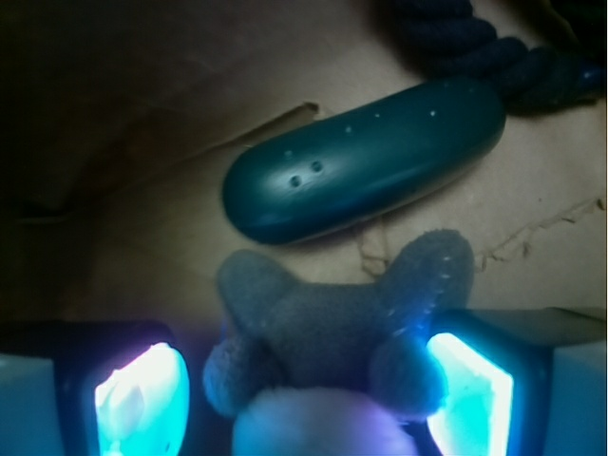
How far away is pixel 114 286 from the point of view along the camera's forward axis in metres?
0.101

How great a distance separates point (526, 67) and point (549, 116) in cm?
1.9

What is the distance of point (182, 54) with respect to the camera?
8.3 centimetres

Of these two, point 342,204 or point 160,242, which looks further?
point 160,242

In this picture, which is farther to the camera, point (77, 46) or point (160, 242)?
point (160, 242)

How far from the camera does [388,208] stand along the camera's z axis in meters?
0.074

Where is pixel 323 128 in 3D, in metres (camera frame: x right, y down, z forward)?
(0.008, -0.023, 0.069)

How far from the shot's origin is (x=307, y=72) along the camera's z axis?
0.093 metres

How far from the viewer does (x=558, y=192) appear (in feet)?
0.268

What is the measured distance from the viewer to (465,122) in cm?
6.8

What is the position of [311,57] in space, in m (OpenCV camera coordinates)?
(0.007, -0.052, 0.092)

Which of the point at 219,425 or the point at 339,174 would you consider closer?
the point at 339,174

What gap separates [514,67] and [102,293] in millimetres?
138

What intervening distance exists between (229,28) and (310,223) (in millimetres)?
59

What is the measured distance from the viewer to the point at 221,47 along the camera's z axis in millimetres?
86

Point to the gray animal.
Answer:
(332, 313)

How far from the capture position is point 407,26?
7.8 cm

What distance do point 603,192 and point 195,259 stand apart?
121 mm
